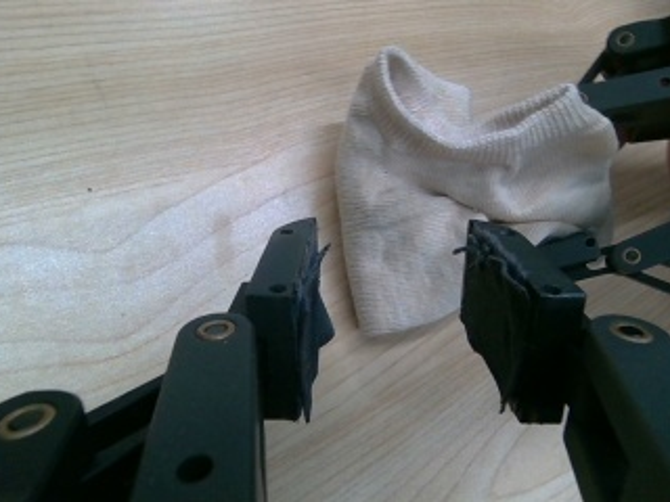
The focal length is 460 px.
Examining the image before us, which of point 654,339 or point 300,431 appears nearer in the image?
point 654,339

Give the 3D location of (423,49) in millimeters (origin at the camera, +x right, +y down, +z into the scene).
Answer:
(38, -85, 190)

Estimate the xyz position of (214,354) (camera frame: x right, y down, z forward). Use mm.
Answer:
(-18, 15, 68)

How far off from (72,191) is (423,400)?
0.408ft

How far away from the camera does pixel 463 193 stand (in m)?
0.138

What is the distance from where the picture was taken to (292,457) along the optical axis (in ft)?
0.427

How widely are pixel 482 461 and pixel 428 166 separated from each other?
98 millimetres

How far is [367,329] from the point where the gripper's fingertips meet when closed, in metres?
0.039

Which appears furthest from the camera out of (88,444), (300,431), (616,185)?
(616,185)

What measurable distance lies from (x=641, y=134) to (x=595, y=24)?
0.372 feet

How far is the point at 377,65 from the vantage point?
5.05 inches

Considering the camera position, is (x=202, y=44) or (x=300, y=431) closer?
(x=300, y=431)

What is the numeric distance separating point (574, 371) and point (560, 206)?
0.080 meters

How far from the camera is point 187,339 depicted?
71 millimetres

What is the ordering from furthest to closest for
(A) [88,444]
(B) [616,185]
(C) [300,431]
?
(B) [616,185], (C) [300,431], (A) [88,444]

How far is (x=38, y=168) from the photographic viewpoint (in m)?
0.130

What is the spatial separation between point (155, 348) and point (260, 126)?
0.259ft

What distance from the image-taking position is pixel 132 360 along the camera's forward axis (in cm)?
12.5

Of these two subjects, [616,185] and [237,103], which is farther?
[616,185]

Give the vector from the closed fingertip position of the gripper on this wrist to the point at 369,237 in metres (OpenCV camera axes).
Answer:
(-0.002, -0.006, 0.032)

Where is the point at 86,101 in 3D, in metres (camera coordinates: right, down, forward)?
(-0.075, -0.046, 0.140)

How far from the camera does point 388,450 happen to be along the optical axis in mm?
139

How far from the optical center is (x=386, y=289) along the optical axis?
0.142 m

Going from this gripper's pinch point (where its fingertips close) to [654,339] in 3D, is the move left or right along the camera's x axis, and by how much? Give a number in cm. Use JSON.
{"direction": "right", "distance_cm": 3.5}

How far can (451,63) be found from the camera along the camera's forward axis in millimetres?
193

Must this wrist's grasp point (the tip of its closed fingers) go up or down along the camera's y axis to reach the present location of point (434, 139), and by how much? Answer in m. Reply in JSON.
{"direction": "up", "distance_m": 0.034}

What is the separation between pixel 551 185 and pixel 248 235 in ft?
0.313
